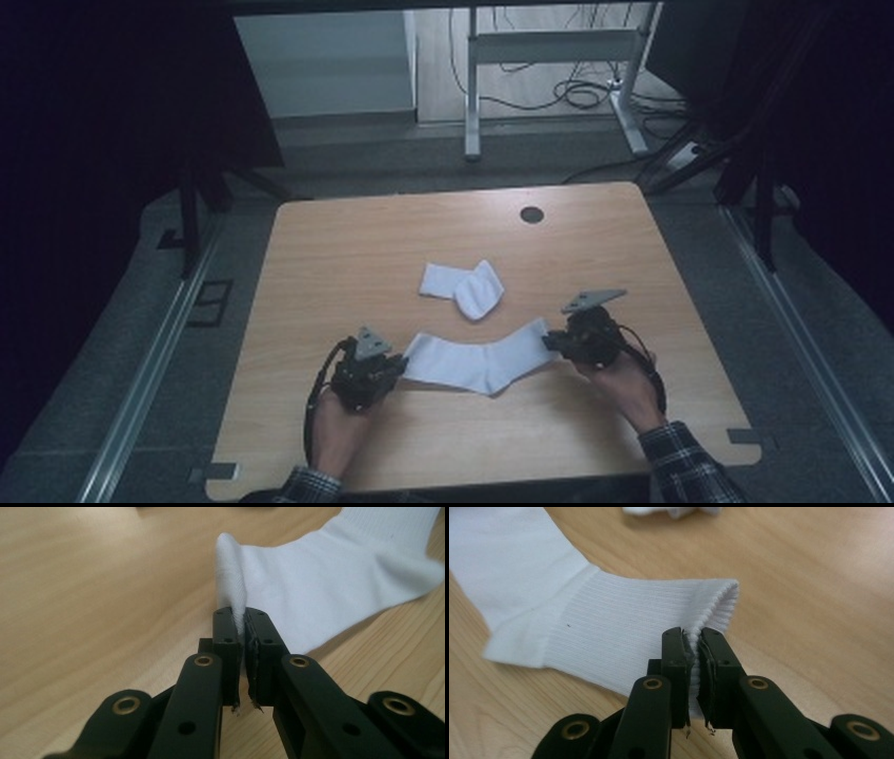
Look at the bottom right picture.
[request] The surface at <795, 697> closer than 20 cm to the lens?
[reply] yes
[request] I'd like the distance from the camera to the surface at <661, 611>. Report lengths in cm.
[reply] 12.8
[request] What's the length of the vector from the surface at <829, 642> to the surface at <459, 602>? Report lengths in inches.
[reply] 10.1
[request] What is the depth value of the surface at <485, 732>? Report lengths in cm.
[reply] 13.2
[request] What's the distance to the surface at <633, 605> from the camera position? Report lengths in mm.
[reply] 137
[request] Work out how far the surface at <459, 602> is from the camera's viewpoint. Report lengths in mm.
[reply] 172
